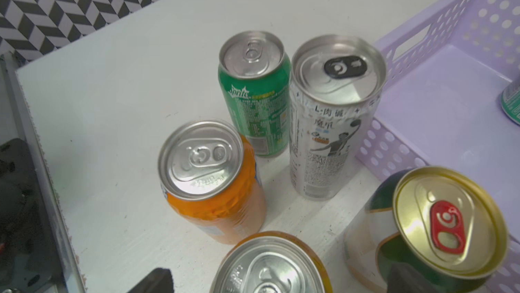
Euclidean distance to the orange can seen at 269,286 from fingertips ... 19 mm
